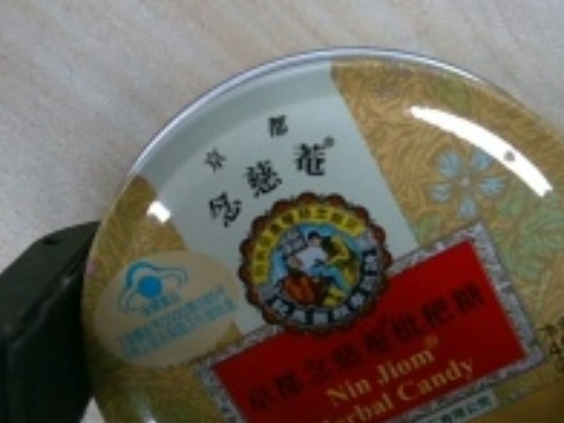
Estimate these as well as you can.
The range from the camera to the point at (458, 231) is 6.6 centimetres.
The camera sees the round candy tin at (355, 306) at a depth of 6.8 centimetres.
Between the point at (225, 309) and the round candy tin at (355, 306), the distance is 1.4 centimetres.
